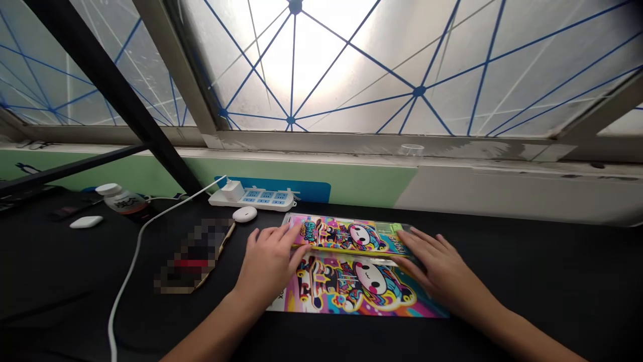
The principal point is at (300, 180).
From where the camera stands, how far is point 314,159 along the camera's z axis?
1.283 ft

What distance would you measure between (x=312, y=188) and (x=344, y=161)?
140 millimetres

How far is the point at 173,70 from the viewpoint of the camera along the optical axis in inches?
12.89

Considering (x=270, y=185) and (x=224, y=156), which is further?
(x=270, y=185)

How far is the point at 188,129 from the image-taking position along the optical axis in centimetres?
49.0

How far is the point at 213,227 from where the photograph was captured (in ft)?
1.46

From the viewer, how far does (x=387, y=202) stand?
0.46 meters

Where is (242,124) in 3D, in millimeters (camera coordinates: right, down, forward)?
(-150, -191, 410)

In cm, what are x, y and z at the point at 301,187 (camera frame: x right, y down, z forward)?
(0.2, 3.2, 46.0)

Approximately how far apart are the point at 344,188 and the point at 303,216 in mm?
165

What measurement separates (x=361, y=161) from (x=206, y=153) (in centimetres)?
40.9

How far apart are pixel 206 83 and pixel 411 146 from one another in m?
0.50

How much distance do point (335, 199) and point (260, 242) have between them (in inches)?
10.96

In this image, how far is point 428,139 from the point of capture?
38.0cm

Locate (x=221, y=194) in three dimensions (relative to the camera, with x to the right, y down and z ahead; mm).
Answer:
(-224, 56, 447)

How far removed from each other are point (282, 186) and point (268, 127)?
0.21 metres

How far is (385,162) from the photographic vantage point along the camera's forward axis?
365mm

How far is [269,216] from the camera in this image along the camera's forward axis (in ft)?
1.43

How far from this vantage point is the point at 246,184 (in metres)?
0.48
